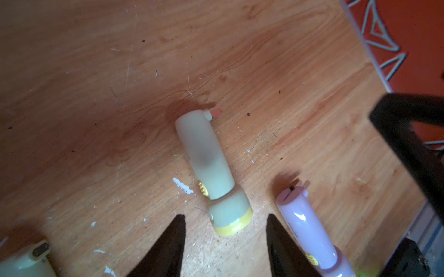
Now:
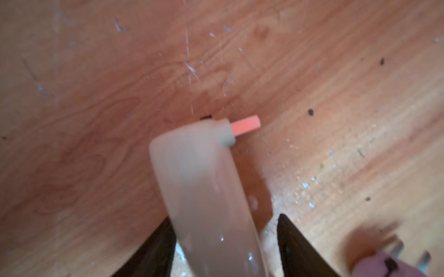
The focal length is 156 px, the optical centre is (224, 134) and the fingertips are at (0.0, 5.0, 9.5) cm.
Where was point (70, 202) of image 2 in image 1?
[126, 159]
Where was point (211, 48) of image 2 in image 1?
[200, 84]
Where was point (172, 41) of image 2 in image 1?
[181, 81]
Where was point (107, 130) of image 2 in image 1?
[148, 121]
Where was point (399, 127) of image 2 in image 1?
[291, 122]
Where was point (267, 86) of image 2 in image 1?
[226, 102]
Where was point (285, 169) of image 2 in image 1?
[237, 142]
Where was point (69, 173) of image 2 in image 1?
[127, 143]
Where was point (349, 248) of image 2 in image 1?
[274, 186]
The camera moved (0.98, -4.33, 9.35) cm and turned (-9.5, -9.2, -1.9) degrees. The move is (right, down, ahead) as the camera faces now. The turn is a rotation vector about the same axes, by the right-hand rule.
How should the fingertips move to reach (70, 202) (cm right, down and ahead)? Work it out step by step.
In image 1: (126, 159)
Lens distortion: small
With the camera's turn undone = (126, 159) rotated by (9.5, 9.2, 1.9) degrees = (159, 129)
Shift in x = 159 - 70 = 89 px
Pixels from centre = 159 - 224 = -65 px
Depth = (focal length * move right - pixels from centre * move ahead) / shift = (156 * 0.98 - (-65) * 9.35) / 89 = (152.88 - (-607.75)) / 89 = 760.63 / 89 = 8.5 cm
Right of the camera = (x - centre x) * depth / focal length = (70 - 224) * 8.5 / 156 = -8.4 cm
Down from the camera = (y - centre y) * depth / focal length = (202 - 134) * 8.5 / 156 = 3.7 cm
Offset = (right, down, depth) - fingertips = (-8.4, 3.7, 8.5) - (0.0, 5.0, 9.5) = (-8.4, -1.3, -1.0) cm
Is that point where the fingertips would close? no
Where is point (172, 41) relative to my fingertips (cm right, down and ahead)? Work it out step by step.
In image 1: (181, 81)
Lens distortion: small
With the camera's turn undone = (181, 81) rotated by (9.5, 9.2, 1.9) degrees = (207, 51)
Shift in x = 207 - 172 = 35 px
Pixels from centre = 207 - 224 = -17 px
Depth = (focal length * move right - pixels from centre * move ahead) / shift = (156 * 0.98 - (-17) * 9.35) / 35 = (152.88 - (-158.95)) / 35 = 311.83 / 35 = 8.9 cm
Right of the camera: about -3.0 cm
Down from the camera: about -5.0 cm
Offset = (right, down, depth) - fingertips = (-3.0, -5.0, 8.9) - (0.0, 5.0, 9.5) = (-3.0, -10.0, -0.6) cm
Is that point where the fingertips would close? no
